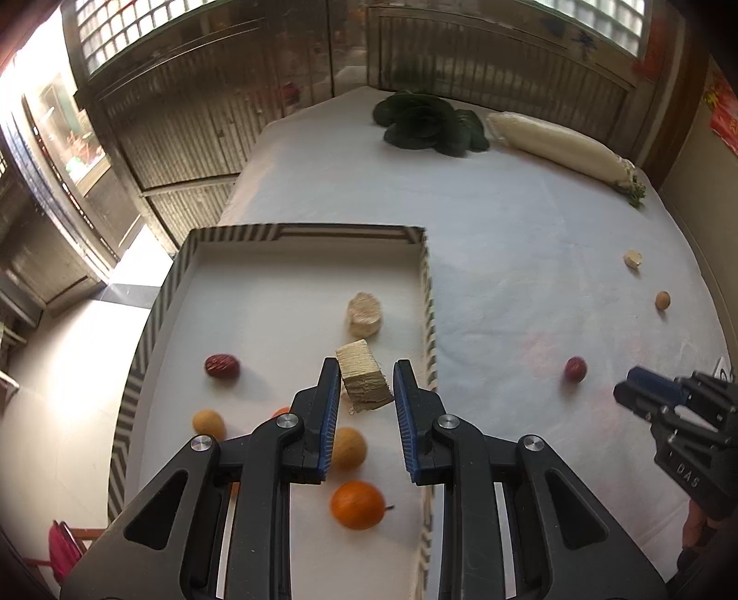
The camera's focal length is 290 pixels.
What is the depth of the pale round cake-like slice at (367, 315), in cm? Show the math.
Physical size: about 2.6 cm
Edges: (346, 315), (382, 315)
Size in the image = 382 - 346 = 36 px
Distance = focal length * physical size / size in the image = 290 * 2.6 / 36 = 20.9 cm
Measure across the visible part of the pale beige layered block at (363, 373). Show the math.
Physical size: about 3.2 cm
Edges: (354, 341), (373, 409)
Size in the image = sqrt((373 - 354)^2 + (409 - 341)^2) = 71 px
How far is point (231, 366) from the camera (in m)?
0.19
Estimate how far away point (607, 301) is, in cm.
22.7
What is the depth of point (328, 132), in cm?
40.0
